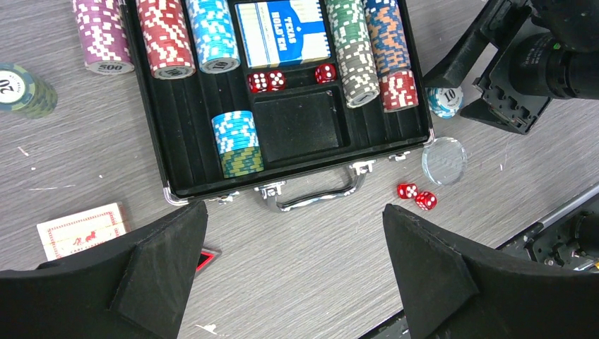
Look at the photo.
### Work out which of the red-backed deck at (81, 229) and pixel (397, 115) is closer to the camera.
The red-backed deck at (81, 229) sits closer.

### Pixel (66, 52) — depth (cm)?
28.9 centimeters.

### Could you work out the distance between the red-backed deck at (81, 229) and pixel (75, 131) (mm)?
Around 94 millimeters, point to point.

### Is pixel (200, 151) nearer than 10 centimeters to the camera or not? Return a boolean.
false

